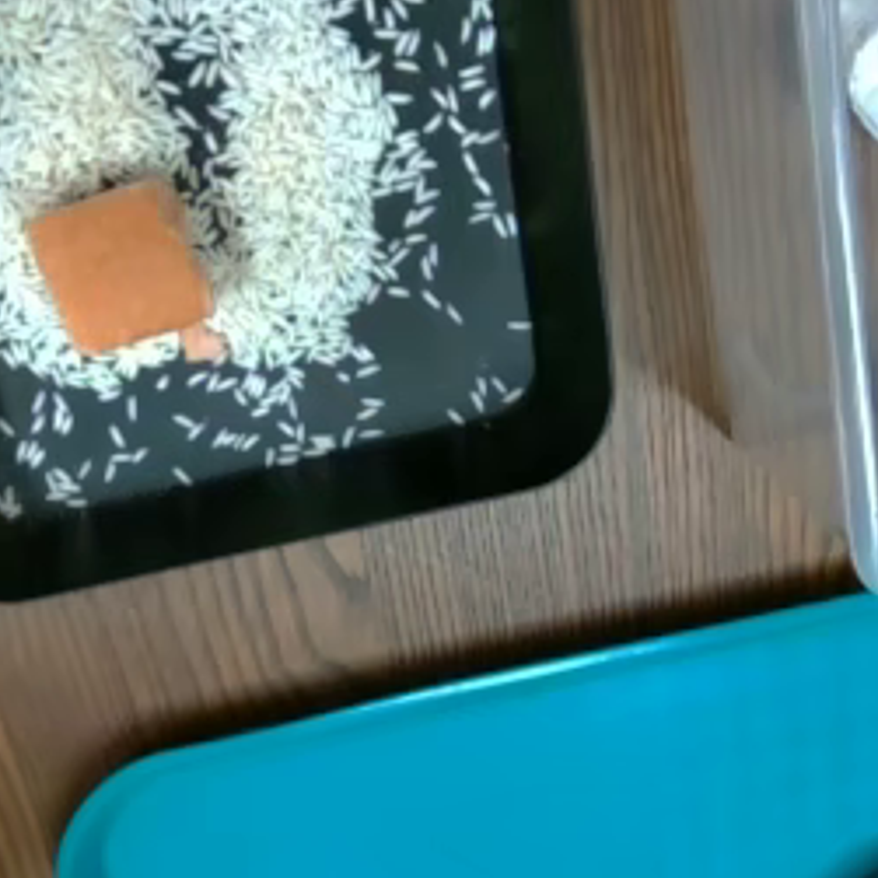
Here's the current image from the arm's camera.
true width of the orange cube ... 4 centimetres
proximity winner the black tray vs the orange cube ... the orange cube
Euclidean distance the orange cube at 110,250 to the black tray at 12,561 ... 10 centimetres
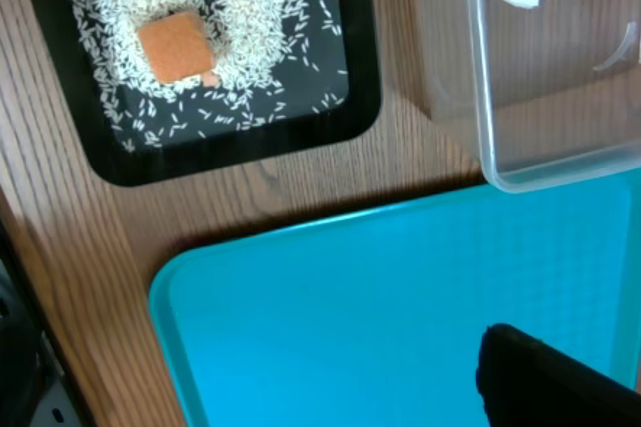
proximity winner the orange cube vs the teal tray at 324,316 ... the orange cube
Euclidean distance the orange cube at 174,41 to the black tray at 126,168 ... 10 centimetres
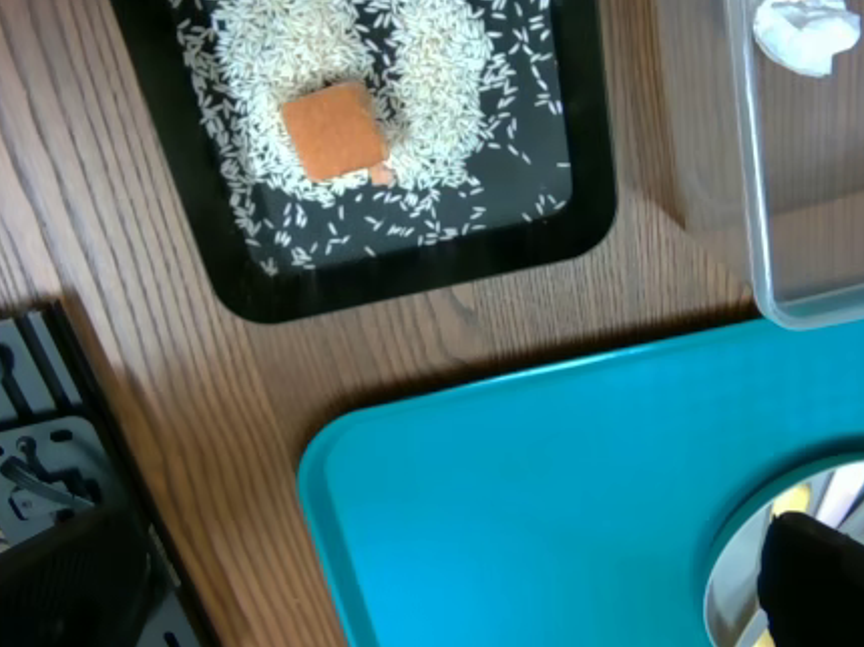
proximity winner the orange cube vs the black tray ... the orange cube
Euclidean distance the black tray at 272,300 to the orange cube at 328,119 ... 10 centimetres
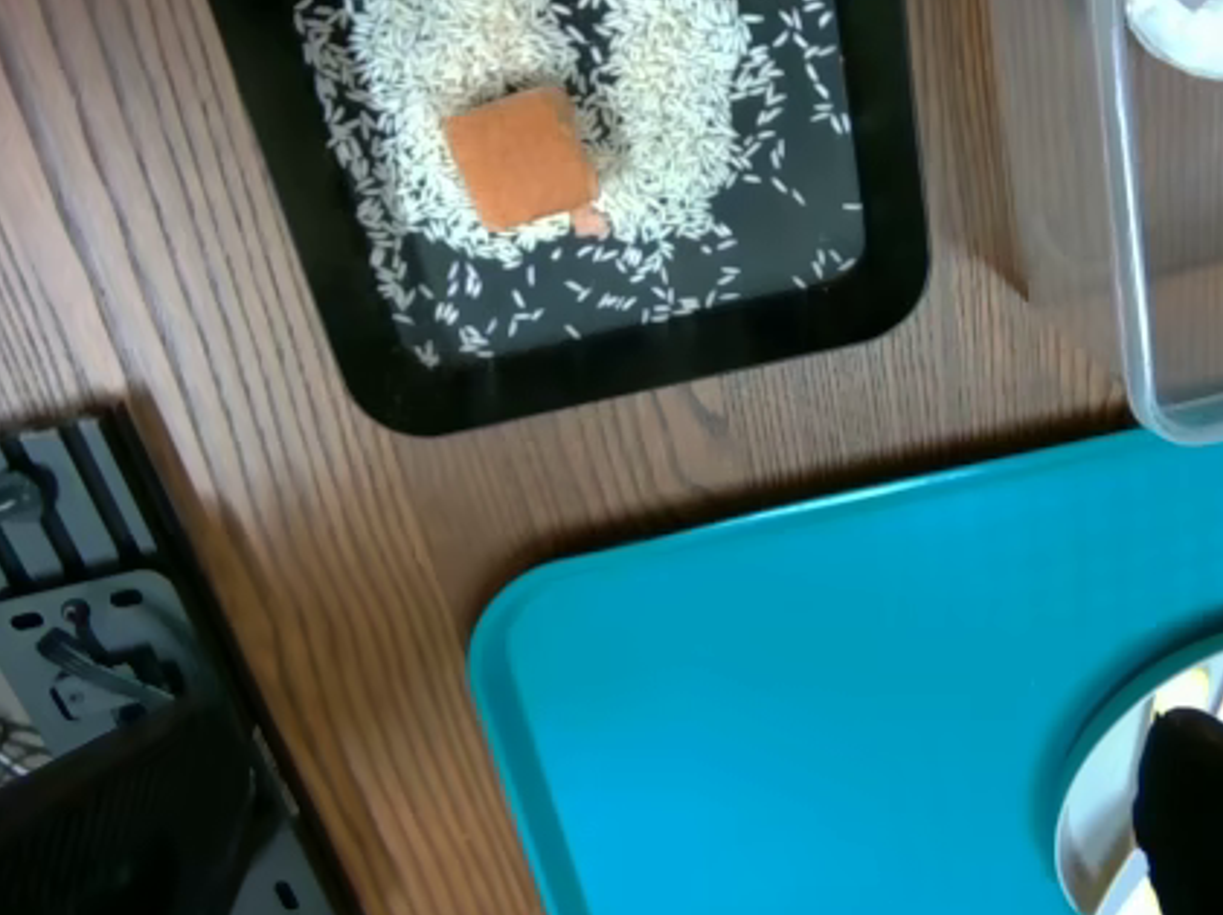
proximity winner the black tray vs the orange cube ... the orange cube
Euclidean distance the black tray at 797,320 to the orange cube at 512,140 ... 11 centimetres
